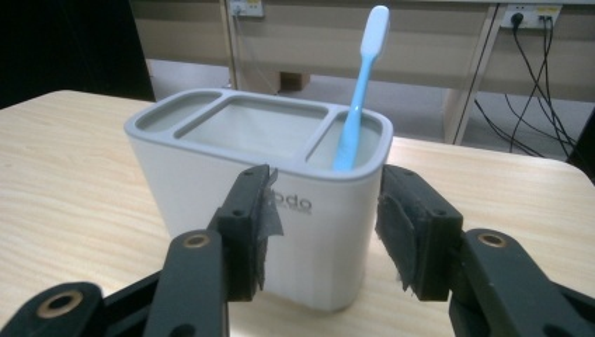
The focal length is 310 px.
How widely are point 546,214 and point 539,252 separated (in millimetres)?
54

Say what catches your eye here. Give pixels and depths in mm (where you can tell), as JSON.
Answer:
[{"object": "blue toothbrush", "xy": [358, 90]}, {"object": "white holder", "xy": [320, 238], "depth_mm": 157}]

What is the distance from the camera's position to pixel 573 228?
256 millimetres

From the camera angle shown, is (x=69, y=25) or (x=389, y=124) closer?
(x=389, y=124)

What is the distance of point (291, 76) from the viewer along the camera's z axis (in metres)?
2.02

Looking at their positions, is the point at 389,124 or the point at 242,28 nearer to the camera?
the point at 389,124

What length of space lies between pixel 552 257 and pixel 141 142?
299 millimetres

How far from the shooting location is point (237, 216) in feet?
0.23

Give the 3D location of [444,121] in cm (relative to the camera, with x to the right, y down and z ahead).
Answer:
(83.6, -26.6, 172.7)

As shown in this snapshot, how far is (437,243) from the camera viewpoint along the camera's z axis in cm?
7.0

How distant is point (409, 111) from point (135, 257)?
1.97m

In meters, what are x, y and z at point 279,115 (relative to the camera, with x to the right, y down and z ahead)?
(-0.012, -0.036, 0.213)

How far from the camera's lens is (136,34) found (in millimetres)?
1168

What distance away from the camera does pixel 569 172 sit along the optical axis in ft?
1.05

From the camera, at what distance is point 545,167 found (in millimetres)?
328

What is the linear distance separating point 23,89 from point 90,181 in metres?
1.14

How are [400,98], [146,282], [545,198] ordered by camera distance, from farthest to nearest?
1. [400,98]
2. [545,198]
3. [146,282]

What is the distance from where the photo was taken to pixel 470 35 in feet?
3.90
